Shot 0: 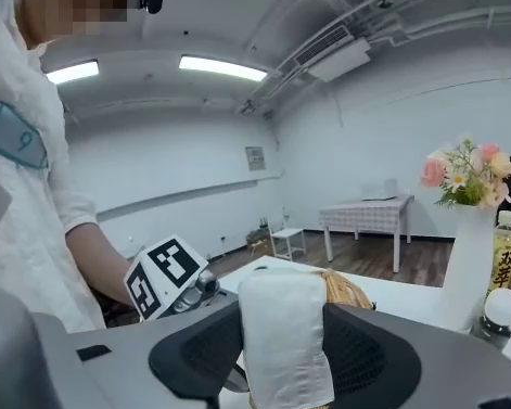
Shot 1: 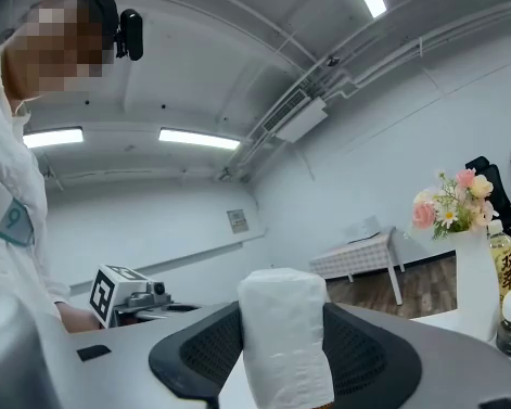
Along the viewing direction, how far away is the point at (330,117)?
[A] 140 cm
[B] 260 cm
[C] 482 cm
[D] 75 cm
B
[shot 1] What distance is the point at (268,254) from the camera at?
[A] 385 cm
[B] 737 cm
A
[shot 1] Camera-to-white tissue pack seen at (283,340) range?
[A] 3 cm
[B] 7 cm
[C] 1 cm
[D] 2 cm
B
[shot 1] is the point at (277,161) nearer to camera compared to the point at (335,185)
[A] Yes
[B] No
B
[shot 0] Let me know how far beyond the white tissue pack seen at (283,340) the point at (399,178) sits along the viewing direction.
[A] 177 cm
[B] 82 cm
A
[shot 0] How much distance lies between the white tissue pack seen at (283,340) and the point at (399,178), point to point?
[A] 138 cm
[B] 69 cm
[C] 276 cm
C
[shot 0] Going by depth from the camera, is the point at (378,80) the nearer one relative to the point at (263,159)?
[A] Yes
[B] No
A
